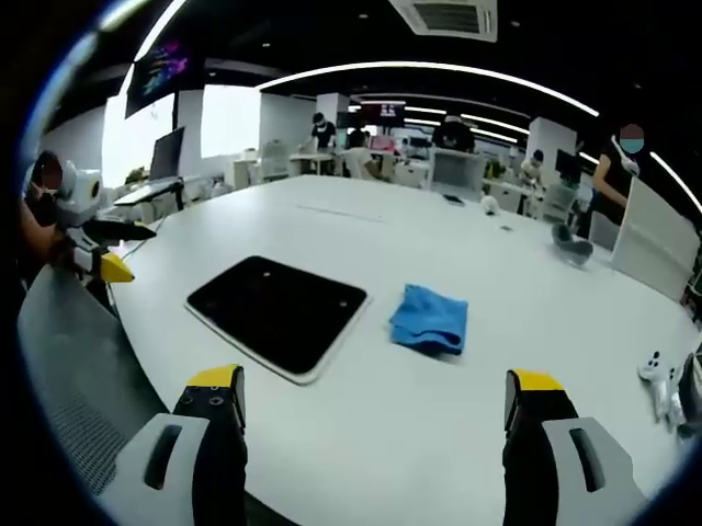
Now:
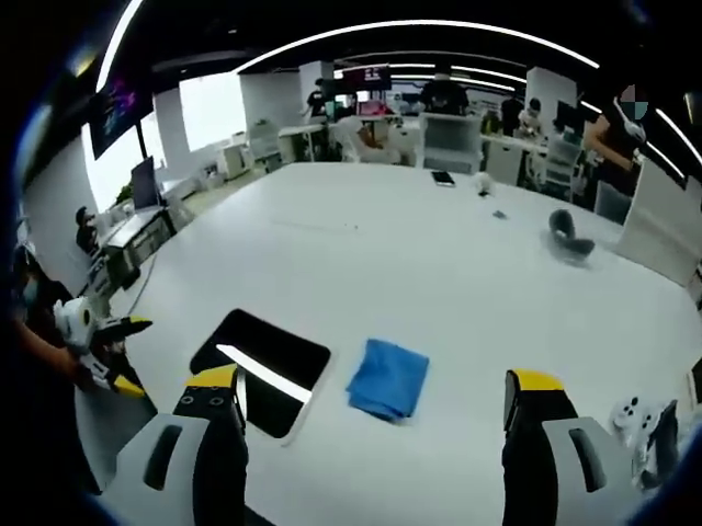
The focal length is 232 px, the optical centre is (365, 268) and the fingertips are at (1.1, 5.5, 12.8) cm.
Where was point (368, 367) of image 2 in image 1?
[409, 305]
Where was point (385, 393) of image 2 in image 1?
[435, 322]
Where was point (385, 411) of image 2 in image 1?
[437, 338]
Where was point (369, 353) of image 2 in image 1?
[409, 294]
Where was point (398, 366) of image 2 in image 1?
[441, 304]
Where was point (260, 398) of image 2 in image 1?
[277, 335]
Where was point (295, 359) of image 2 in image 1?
[323, 299]
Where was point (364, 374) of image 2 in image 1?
[405, 311]
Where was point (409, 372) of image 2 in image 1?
[452, 311]
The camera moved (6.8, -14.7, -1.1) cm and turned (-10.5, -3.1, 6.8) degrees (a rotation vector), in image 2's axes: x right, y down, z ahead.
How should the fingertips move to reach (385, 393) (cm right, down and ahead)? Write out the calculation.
Same point in image 1: (435, 322)
Lens distortion: too large to triangulate
Depth ≈ 25.1 cm
Right of the camera ≈ 2.5 cm
Down from the camera ≈ 15.2 cm
From the fingertips = (right, down, depth) - fingertips = (2.5, 15.2, 25.1) - (1.1, 5.5, 12.8) = (1.4, 9.7, 12.3) cm
Between the fingers? no
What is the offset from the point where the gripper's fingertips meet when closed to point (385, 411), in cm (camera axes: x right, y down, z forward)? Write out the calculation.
Same point in image 1: (437, 338)
Lens distortion: too large to triangulate
Depth ≈ 23.5 cm
Right of the camera ≈ 2.4 cm
Down from the camera ≈ 16.8 cm
From the fingertips = (right, down, depth) - fingertips = (2.4, 16.8, 23.5) - (1.1, 5.5, 12.8) = (1.3, 11.3, 10.7) cm
Between the fingers? no
